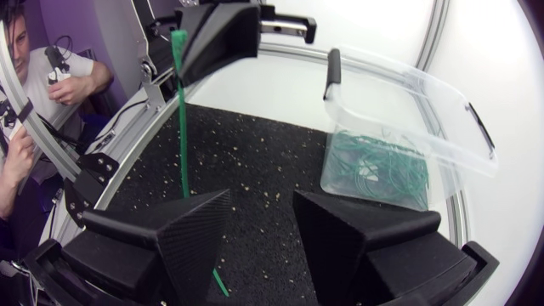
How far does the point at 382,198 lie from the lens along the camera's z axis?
0.27 metres

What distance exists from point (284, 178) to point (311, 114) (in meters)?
0.19

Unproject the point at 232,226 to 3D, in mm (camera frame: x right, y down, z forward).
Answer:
(-46, 121, 261)

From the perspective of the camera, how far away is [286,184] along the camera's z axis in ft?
1.01

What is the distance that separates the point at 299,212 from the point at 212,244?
5.4 centimetres

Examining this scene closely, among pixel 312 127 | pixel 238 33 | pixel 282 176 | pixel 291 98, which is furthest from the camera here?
pixel 291 98

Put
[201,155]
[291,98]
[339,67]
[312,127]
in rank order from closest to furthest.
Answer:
[339,67]
[201,155]
[312,127]
[291,98]

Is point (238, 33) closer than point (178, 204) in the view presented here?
No

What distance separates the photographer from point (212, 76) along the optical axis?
552mm

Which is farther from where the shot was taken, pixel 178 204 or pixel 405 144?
pixel 405 144

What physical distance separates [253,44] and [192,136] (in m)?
0.28

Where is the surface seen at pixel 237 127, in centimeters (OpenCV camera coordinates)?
(-5.4, -3.2, 39.1)

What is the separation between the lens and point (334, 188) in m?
0.29

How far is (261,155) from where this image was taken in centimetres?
34.5

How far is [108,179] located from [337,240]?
0.38 m

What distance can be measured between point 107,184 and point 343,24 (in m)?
0.78

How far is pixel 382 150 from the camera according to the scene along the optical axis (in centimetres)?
22.8

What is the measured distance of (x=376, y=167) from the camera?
24.1 centimetres

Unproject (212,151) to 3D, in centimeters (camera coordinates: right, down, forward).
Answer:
(-9.7, 1.5, 35.2)

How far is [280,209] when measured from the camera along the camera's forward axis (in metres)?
0.28

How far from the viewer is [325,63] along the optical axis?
610 mm

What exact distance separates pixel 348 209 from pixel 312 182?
0.808ft

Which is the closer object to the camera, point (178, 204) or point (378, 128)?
point (178, 204)
